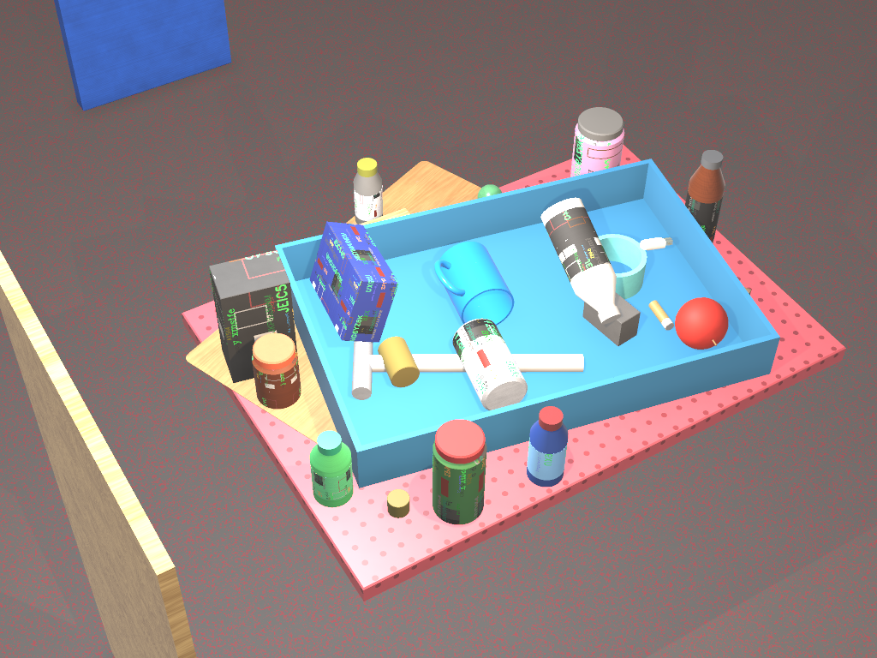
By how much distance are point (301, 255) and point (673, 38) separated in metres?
2.102

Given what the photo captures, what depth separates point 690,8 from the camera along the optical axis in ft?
12.677

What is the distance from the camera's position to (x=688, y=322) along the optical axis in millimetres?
1873

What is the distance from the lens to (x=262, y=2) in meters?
3.871

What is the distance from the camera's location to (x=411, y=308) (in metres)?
1.969

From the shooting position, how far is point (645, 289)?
199.9 cm

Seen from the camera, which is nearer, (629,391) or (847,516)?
(629,391)

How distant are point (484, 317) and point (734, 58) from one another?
203.1 centimetres

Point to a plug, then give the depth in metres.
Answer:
(655, 243), 1.981 metres

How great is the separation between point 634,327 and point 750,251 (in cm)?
134.8

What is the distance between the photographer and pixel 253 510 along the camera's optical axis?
8.701 feet

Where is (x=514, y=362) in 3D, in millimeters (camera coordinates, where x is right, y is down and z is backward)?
(102, 46, -1823)

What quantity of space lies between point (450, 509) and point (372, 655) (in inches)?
33.32

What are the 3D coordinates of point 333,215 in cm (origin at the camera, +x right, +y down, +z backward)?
(-25.2, -27.2, -324.7)

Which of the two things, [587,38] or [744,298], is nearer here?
[744,298]

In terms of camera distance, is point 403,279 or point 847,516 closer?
point 403,279

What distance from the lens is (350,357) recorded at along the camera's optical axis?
6.236ft

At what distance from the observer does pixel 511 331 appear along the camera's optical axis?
1938 millimetres
